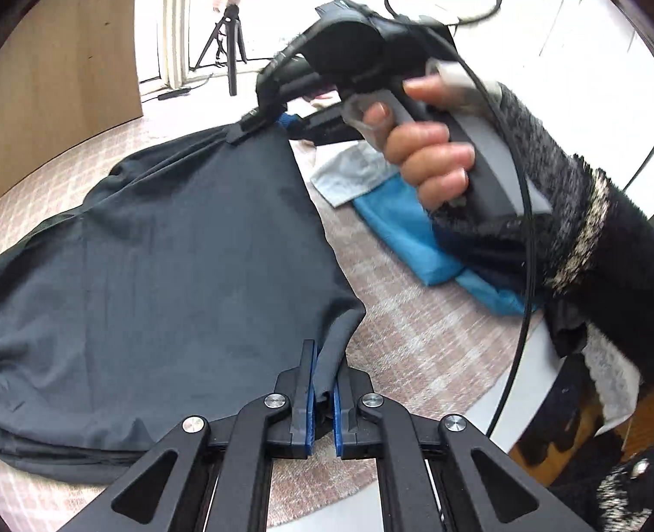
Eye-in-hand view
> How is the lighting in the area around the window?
Very bright and overexposed
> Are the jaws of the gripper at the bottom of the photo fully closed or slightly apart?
They are slightly apart, with a gap between them.
> Give me the range from the camera to the spot at (250, 367). No need to be exact.
13 centimetres.
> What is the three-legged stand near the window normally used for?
It is a tripod, normally used to hold a camera or similar device steady.
> I need to know which is nearer the camera, the dark grey garment located at (165, 262) or the folded blue cloth located at (406, 231).
The dark grey garment.
> Depth of the spot at (274, 361) from the viewer? No need to be exact.
13 centimetres.
